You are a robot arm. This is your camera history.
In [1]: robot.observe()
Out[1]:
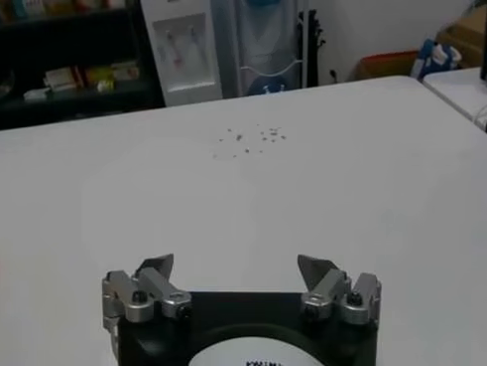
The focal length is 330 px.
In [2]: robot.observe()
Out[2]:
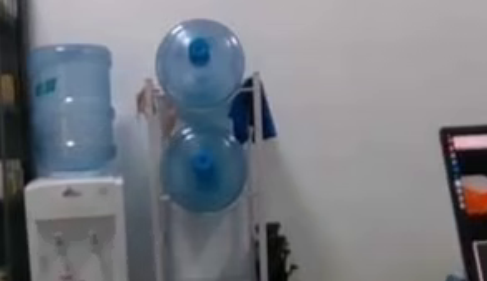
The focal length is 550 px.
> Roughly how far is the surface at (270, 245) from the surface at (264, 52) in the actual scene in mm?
709
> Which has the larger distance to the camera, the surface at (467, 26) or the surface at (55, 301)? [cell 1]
surface at (467, 26)
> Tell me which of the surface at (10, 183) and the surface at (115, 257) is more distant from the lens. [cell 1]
surface at (10, 183)
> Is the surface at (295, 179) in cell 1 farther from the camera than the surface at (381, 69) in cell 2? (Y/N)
N.
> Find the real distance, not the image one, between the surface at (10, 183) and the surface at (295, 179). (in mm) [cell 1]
437
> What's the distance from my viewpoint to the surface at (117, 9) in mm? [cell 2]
1982
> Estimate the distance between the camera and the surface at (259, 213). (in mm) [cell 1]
384
